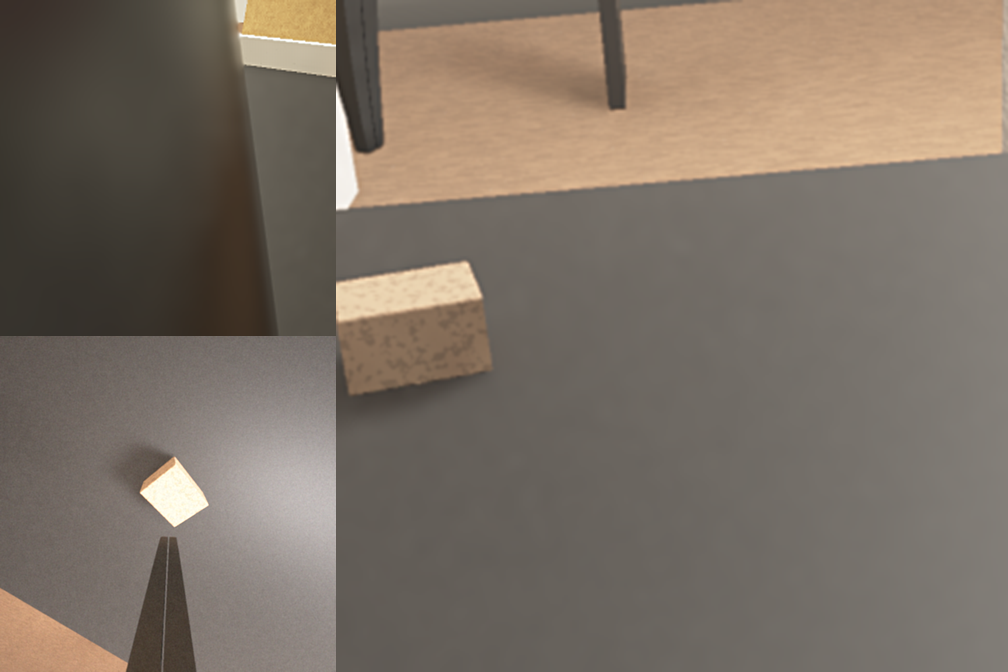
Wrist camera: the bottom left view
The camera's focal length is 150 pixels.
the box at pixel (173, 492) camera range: 17.4 cm
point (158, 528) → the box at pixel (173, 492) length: 9.0 cm
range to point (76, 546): 26.4 cm
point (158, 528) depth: 24.5 cm
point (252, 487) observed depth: 21.0 cm
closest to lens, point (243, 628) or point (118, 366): point (118, 366)
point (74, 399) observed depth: 16.1 cm
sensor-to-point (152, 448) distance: 18.5 cm
